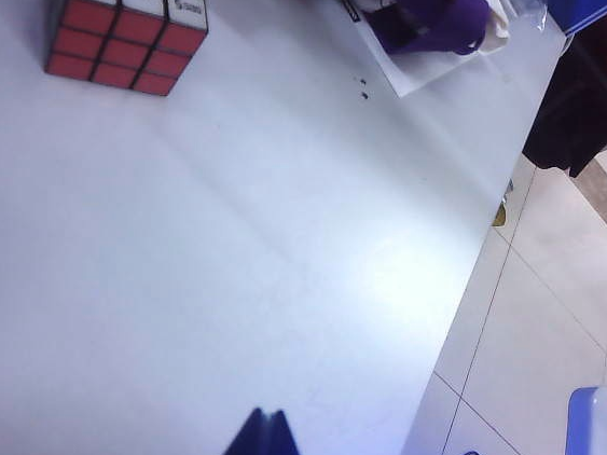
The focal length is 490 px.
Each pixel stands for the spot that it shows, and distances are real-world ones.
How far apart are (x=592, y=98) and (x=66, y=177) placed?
3.613 ft

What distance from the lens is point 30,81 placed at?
0.22 metres

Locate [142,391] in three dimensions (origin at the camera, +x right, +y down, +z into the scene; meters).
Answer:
(-0.067, 0.069, 0.209)

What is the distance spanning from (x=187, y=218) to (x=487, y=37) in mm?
296

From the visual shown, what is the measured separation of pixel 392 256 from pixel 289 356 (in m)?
0.10

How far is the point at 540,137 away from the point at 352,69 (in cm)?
98.1

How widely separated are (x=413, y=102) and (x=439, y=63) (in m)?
0.07

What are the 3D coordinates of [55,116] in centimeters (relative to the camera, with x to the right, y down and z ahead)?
(-11.0, -4.9, 22.1)

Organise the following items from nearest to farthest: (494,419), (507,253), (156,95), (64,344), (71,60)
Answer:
(64,344) < (71,60) < (156,95) < (494,419) < (507,253)

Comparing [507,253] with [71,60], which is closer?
[71,60]

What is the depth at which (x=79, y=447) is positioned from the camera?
0.623 feet

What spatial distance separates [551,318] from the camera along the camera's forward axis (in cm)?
163.1

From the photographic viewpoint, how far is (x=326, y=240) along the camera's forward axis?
0.29 m

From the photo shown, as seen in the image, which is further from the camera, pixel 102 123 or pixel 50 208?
pixel 102 123

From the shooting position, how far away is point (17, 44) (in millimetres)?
221

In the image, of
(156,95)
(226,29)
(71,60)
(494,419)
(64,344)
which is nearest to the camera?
(64,344)

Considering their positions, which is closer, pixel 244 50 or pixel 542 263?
pixel 244 50

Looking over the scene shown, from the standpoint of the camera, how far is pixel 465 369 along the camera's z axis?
1323 millimetres

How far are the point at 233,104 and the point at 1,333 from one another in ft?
0.53

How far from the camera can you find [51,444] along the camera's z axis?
0.18m

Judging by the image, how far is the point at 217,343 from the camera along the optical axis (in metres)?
0.23

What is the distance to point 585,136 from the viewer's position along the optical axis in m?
1.10

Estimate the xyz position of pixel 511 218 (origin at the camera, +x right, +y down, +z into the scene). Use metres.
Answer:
(0.713, -0.031, 1.665)
